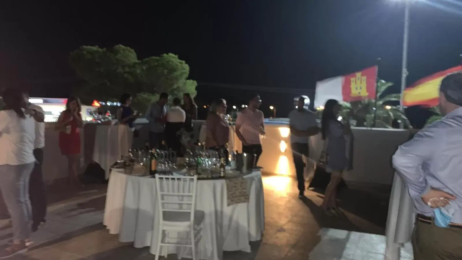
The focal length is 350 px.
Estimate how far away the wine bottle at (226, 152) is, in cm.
381.4
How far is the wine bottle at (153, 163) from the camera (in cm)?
346.9
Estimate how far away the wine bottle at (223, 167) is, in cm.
349.2
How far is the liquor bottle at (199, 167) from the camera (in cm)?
351.2
